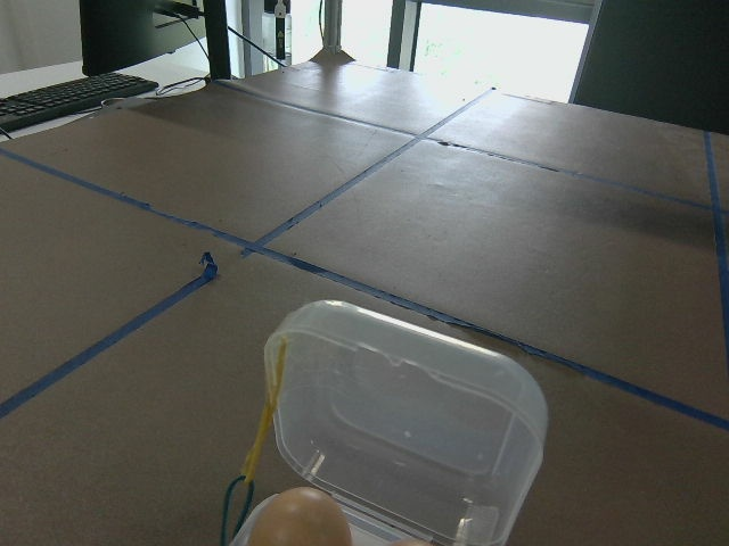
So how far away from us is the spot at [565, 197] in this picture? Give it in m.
around 0.654 meters
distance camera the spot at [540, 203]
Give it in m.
around 0.631 meters
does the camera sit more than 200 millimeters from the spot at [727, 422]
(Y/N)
Y
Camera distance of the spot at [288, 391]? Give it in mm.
around 211 millimeters
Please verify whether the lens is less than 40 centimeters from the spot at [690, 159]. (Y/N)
N
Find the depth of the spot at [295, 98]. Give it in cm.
around 92.4 centimeters
